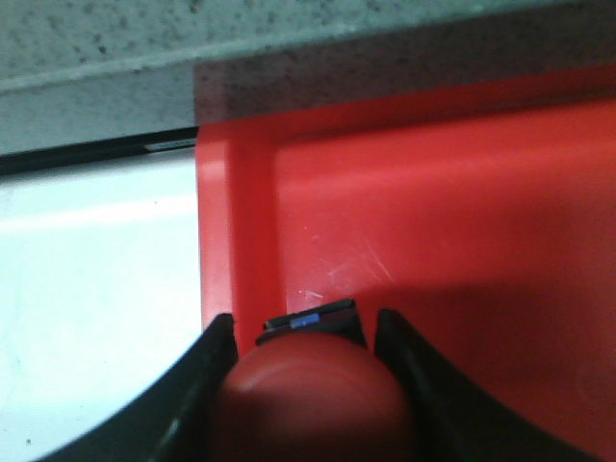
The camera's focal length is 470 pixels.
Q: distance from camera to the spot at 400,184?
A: It's 7.7 inches away.
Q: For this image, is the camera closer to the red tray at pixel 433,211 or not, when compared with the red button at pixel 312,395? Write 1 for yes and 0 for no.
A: 0
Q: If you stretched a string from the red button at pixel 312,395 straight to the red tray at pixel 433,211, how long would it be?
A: It comes to 5.0 inches.
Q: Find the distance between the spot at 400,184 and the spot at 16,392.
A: Somewhere around 7.5 inches.
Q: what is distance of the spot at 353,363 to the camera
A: The camera is 3.3 inches from the spot at 353,363.
